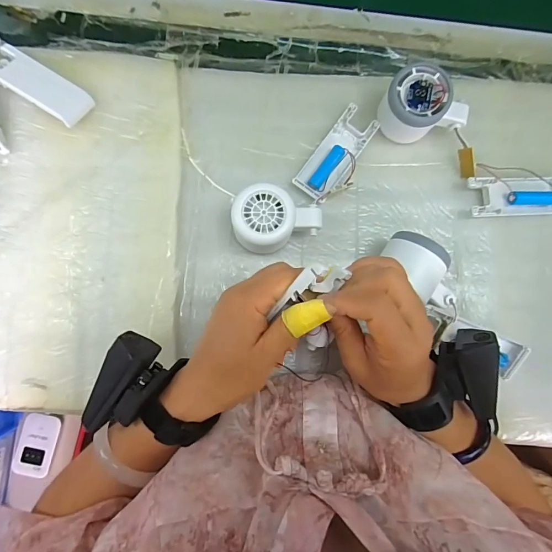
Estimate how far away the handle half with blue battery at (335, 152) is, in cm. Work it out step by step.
Opposite edges: (376, 120), (314, 201)
Real size ≈ 10.6 cm
Size in pixels = sqrt((376 - 314)^2 + (201 - 120)^2) = 102 px
Focal length ≈ 360 px
Depth = focal length * real size / size in pixels = 360 * 10.6 / 102 = 37.4 cm
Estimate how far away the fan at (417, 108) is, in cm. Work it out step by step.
Opposite edges: (377, 109), (469, 108)
Real size ≈ 9.1 cm
Size in pixels = sqrt((469 - 377)^2 + (109 - 108)^2) = 92 px
Depth = focal length * real size / size in pixels = 360 * 9.1 / 92 = 35.6 cm
